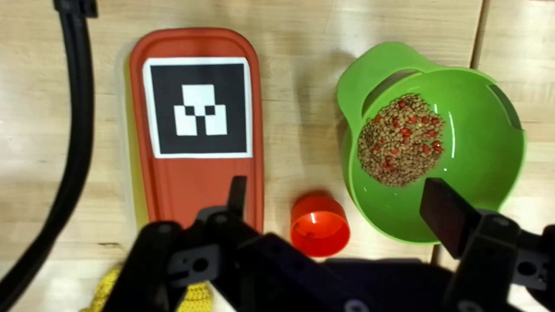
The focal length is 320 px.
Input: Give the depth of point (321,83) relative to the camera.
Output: I'd say 37.6 centimeters.
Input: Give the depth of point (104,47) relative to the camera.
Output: I'd say 34.3 centimeters.
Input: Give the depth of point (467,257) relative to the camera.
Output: I'd say 9.0 centimeters.
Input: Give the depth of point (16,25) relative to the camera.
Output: I'd say 33.0 centimeters.
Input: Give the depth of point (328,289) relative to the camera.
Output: I'd say 7.4 centimeters.
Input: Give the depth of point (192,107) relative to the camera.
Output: I'd say 29.9 centimeters.
